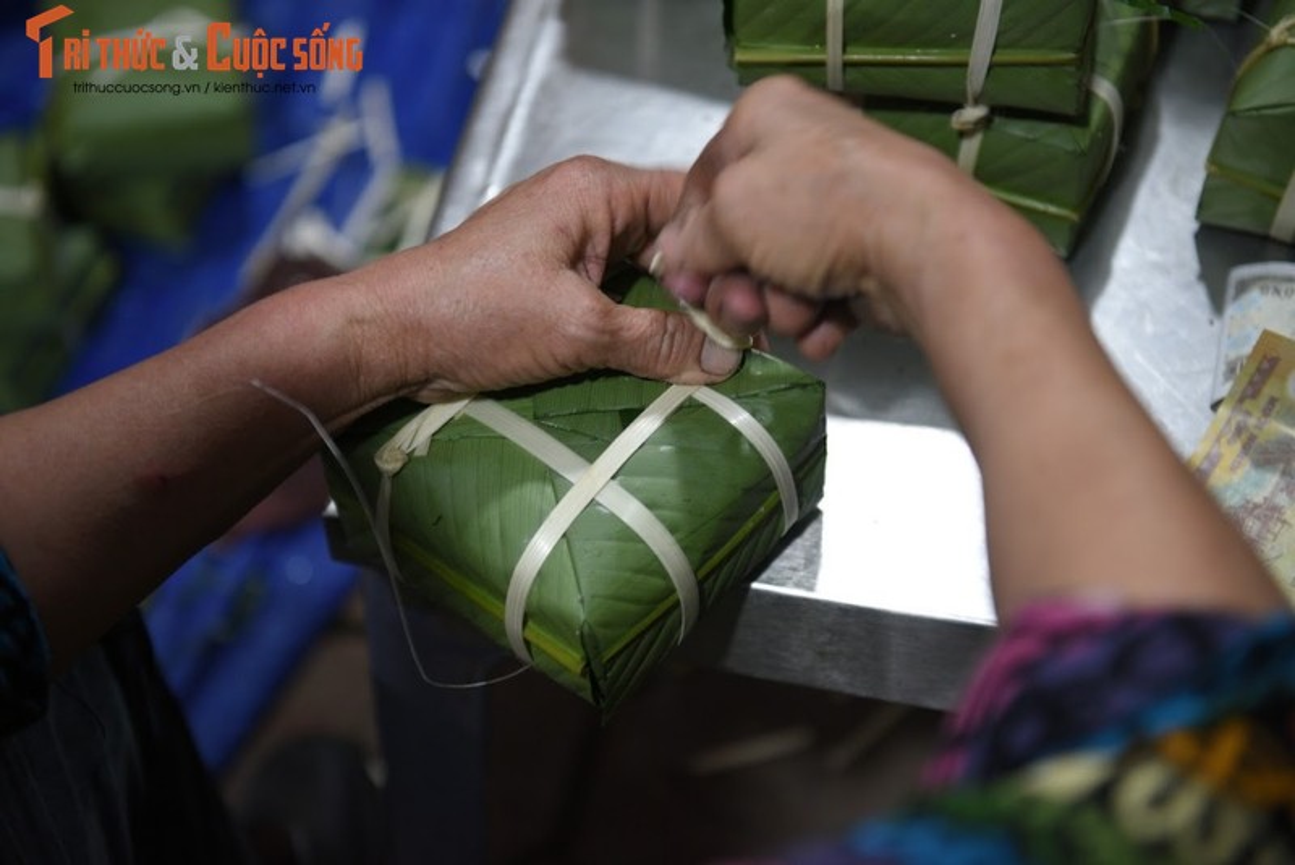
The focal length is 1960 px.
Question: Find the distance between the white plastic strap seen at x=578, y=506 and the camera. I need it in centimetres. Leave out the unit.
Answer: 68.5

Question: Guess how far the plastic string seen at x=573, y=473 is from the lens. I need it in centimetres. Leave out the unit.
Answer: 69.3

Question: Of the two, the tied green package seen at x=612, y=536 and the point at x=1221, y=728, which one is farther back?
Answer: tied green package seen at x=612, y=536

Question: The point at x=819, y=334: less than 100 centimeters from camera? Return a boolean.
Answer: true

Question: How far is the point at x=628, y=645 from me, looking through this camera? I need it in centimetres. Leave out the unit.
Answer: 68.5

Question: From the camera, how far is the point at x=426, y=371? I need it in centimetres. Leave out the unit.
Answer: 71.6

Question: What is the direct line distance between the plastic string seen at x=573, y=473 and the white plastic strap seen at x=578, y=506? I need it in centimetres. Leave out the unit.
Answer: 1.4

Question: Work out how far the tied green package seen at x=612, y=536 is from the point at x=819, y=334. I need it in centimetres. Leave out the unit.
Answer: 10.0

